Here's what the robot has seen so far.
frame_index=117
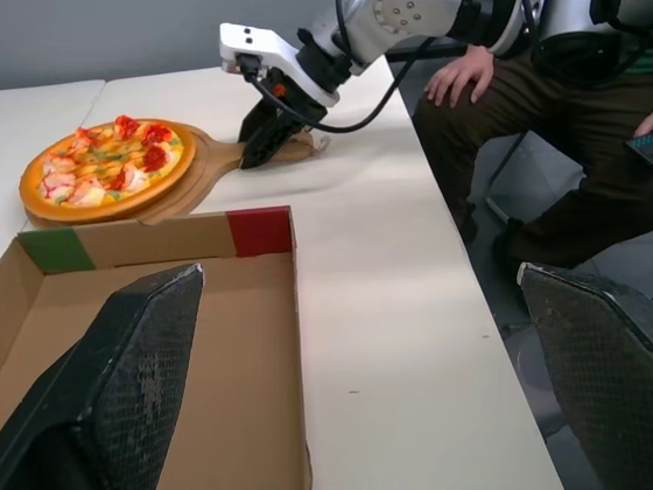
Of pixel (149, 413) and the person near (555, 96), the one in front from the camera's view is pixel (149, 413).
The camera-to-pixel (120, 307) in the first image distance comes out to 7.3cm.
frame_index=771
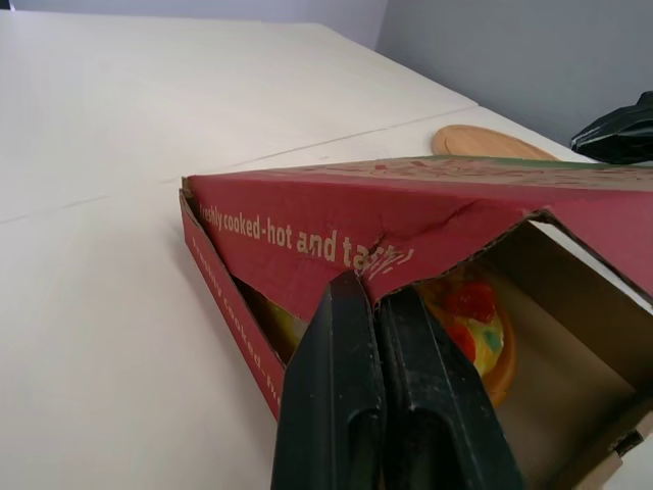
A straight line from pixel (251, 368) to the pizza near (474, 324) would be 11.4cm long.
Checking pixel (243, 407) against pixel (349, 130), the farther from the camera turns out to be pixel (349, 130).
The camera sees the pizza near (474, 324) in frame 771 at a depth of 20.7cm.
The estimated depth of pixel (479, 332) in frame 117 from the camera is 31.3cm.
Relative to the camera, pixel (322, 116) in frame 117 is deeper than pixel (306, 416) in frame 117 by 14.4cm.
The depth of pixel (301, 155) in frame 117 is 45.3cm.
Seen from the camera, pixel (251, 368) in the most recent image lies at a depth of 18.9cm.
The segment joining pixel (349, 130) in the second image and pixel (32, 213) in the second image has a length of 31.4cm.
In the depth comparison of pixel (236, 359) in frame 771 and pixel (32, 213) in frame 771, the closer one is pixel (236, 359) in frame 771.
